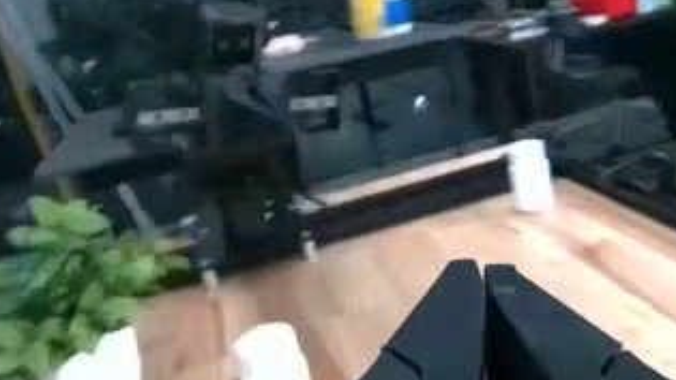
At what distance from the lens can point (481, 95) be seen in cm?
294.9

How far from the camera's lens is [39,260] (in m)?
0.491

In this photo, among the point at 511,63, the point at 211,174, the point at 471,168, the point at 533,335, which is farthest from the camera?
the point at 511,63

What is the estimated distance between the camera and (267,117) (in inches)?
22.40

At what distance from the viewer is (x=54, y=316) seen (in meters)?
0.483

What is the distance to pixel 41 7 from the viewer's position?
10.153ft

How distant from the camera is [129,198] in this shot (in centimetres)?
128.5

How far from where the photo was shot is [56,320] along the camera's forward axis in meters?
0.473

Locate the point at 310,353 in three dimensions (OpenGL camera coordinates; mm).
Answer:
(-20, -130, -569)

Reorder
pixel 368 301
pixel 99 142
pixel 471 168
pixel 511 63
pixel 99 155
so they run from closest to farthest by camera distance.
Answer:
1. pixel 368 301
2. pixel 471 168
3. pixel 99 155
4. pixel 99 142
5. pixel 511 63

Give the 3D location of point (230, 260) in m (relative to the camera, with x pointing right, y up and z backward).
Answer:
(-0.111, -0.075, -0.769)

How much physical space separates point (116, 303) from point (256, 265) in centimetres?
29.0

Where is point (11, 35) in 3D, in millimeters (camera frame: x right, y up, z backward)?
(-1364, 657, -3106)

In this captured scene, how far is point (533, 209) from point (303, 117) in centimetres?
27.3

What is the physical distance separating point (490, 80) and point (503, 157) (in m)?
2.040

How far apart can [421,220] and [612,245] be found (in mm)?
234

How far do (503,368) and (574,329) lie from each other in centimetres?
1.1

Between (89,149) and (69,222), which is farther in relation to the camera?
(89,149)

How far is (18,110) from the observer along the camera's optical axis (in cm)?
319.9

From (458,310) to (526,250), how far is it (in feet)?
1.928

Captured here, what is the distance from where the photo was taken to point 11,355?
461 mm

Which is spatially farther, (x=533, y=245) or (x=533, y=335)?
(x=533, y=245)

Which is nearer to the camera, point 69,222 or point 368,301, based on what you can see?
point 69,222
